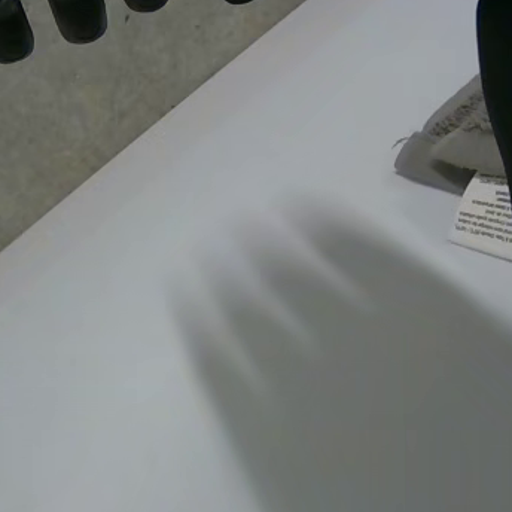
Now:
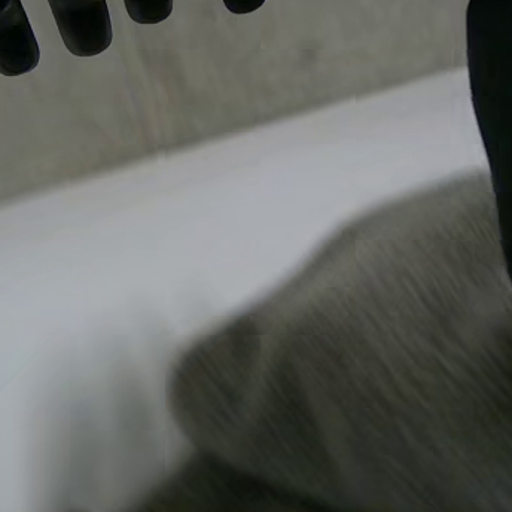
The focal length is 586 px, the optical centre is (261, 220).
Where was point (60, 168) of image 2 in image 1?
[242, 16]
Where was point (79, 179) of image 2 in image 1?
[263, 20]
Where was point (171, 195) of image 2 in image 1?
out of view
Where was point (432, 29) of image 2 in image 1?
out of view
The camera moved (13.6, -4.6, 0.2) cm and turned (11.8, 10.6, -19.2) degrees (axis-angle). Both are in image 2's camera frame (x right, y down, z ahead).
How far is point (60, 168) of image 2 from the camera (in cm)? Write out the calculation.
Match in image 1: (242, 16)
Lens distortion: small
With the camera's turn undone = (242, 16) rotated by (-11.8, -10.6, 19.2) degrees = (184, 128)
Disparity in x = 184 - 60 = 124 px
Pixels from centre = 184 - 261 = -77 px
Depth = (focal length × move right - pixels from centre × move ahead) / disparity = (586 × 13.6 - (-77) × 0.2) / 124 = (7969.6 - (-15.4)) / 124 = 7985 / 124 = 64.4 cm
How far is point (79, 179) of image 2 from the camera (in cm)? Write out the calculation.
Match in image 1: (263, 20)
Lens distortion: small
With the camera's turn undone = (263, 20) rotated by (-11.8, -10.6, 19.2) degrees = (202, 138)
Disparity in x = 202 - 79 = 123 px
Pixels from centre = 202 - 261 = -59 px
Depth = (focal length × move right - pixels from centre × move ahead) / disparity = (586 × 13.6 - (-59) × 0.2) / 123 = (7969.6 - (-11.8)) / 123 = 7981.4 / 123 = 64.9 cm
